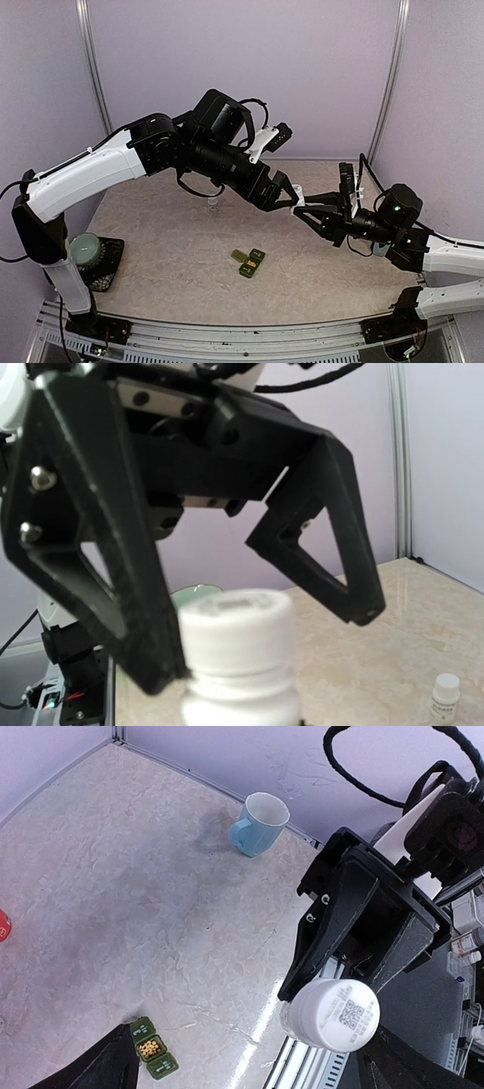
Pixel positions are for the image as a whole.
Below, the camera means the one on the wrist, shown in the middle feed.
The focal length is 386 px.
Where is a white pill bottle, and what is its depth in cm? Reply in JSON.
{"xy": [235, 700], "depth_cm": 7.3}
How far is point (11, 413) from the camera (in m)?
0.328
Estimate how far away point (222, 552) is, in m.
0.838
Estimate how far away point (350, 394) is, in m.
0.827
